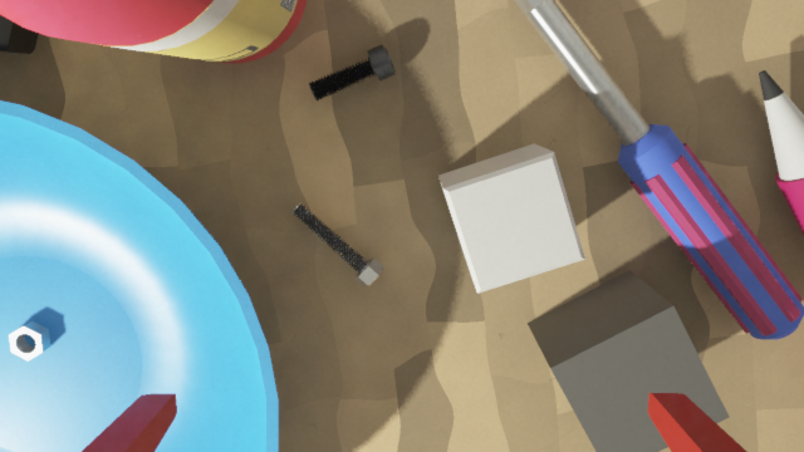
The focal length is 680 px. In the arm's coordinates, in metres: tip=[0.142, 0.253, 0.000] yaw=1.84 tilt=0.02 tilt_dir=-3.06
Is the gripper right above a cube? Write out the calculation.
Cube: pixel (622, 362)
Spot straight below the gripper: (409, 279)
Gap right in the image ~ 0.055 m
Gap up in the image ~ -0.013 m
Image right, in the arm's axes = (cos(yaw), sin(yaw)) = (cos(1.84), sin(1.84)) = (-0.266, 0.964)
Image up, in the arm's axes = (-sin(yaw), cos(yaw)) = (-0.964, -0.266)
Move = gap right * image right + gap up * image up = 0.055 * (-0.266, 0.964) + (-0.013) * (-0.964, -0.266) = (-0.002, 0.056) m
Goal = tip + move = (0.142, 0.253) + (-0.002, 0.056) = (0.140, 0.309) m
Distance to move = sqrt((-0.002)**2 + 0.056**2) = 0.056 m
Lined up (within 0.02 m)? 0.056 >= 0.02, so no
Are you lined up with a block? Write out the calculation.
Block: pixel (511, 216)
Spot straight below the gripper: (409, 279)
Gap right in the image ~ 0.027 m
Gap up in the image ~ 0.025 m
Image right, in the arm's axes = (cos(yaw), sin(yaw)) = (cos(1.84), sin(1.84)) = (-0.266, 0.964)
Image up, in the arm's axes = (-sin(yaw), cos(yaw)) = (-0.964, -0.266)
Move = gap right * image right + gap up * image up = 0.027 * (-0.266, 0.964) + 0.025 * (-0.964, -0.266) = (-0.031, 0.019) m
Goal = tip + move = (0.142, 0.253) + (-0.031, 0.019) = (0.111, 0.272) m
Distance to move = sqrt((-0.031)**2 + 0.019**2) = 0.036 m
Lined up (within 0.02 m)? 0.036 >= 0.02, so no
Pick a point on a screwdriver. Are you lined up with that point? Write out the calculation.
Screwdriver: pixel (680, 191)
Spot straight below the gripper: (409, 279)
Gap right in the image ~ 0.074 m
Gap up in the image ~ 0.029 m
Image right, in the arm's axes = (cos(yaw), sin(yaw)) = (cos(1.84), sin(1.84)) = (-0.266, 0.964)
Image up, in the arm's axes = (-sin(yaw), cos(yaw)) = (-0.964, -0.266)
Move = gap right * image right + gap up * image up = 0.074 * (-0.266, 0.964) + 0.029 * (-0.964, -0.266) = (-0.048, 0.064) m
Goal = tip + move = (0.142, 0.253) + (-0.048, 0.064) = (0.094, 0.317) m
Distance to move = sqrt((-0.048)**2 + 0.064**2) = 0.080 m
Lined up (within 0.02 m)? 0.080 >= 0.02, so no
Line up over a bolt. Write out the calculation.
Bolt: pixel (341, 247)
Spot straight below the gripper: (409, 279)
Gap right in the image ~ -0.021 m
Gap up in the image ~ 0.012 m
Image right, in the arm's axes = (cos(yaw), sin(yaw)) = (cos(1.84), sin(1.84)) = (-0.266, 0.964)
Image up, in the arm's axes = (-sin(yaw), cos(yaw)) = (-0.964, -0.266)
Move = gap right * image right + gap up * image up = -0.021 * (-0.266, 0.964) + 0.012 * (-0.964, -0.266) = (-0.006, -0.023) m
Goal = tip + move = (0.142, 0.253) + (-0.006, -0.023) = (0.136, 0.230) m
Distance to move = sqrt((-0.006)**2 + (-0.023)**2) = 0.024 m
Lined up before the move (within 0.02 m)? 0.024 >= 0.02, so no
